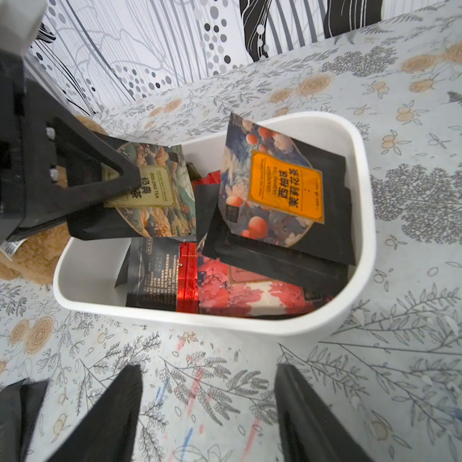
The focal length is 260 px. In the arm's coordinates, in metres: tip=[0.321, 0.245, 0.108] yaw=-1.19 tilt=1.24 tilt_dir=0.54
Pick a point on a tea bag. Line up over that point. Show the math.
Tea bag: pixel (158, 187)
Going straight down, the gripper lands at: (272, 420)
Error right in the picture ~ -0.043 m
Error up in the picture ~ 0.124 m
Picture right, in the arm's axes = (cos(yaw), sin(yaw)) = (cos(-1.19), sin(-1.19)) = (0.372, -0.928)
Picture up, in the arm's axes = (-sin(yaw), cos(yaw)) = (0.928, 0.372)
Move = error right * picture right + error up * picture up = -0.043 * (0.372, -0.928) + 0.124 * (0.928, 0.372) = (0.099, 0.086) m
New position = tip + move = (0.321, 0.245) + (0.099, 0.086) = (0.420, 0.331) m
Distance to move = sqrt(0.099**2 + 0.086**2) = 0.131 m
Lined up before moving (within 0.02 m)? 0.131 >= 0.02, so no
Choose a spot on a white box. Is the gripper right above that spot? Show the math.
White box: pixel (363, 224)
Going straight down, the gripper lands at: (272, 420)
Error right in the picture ~ 0.073 m
Error up in the picture ~ 0.064 m
Picture right, in the arm's axes = (cos(yaw), sin(yaw)) = (cos(-1.19), sin(-1.19)) = (0.372, -0.928)
Picture up, in the arm's axes = (-sin(yaw), cos(yaw)) = (0.928, 0.372)
Move = error right * picture right + error up * picture up = 0.073 * (0.372, -0.928) + 0.064 * (0.928, 0.372) = (0.087, -0.044) m
New position = tip + move = (0.321, 0.245) + (0.087, -0.044) = (0.408, 0.201) m
Distance to move = sqrt(0.087**2 + (-0.044)**2) = 0.097 m
Lined up (within 0.02 m)? 0.097 >= 0.02, so no
